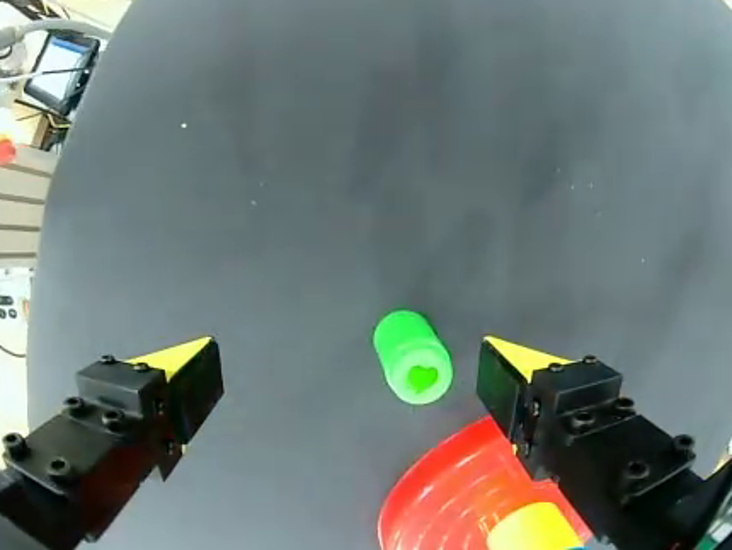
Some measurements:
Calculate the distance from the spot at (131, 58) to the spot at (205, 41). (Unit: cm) about 5.3 cm
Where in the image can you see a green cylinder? (412, 358)
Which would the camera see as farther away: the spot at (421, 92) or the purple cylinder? I can't find the purple cylinder in this picture.
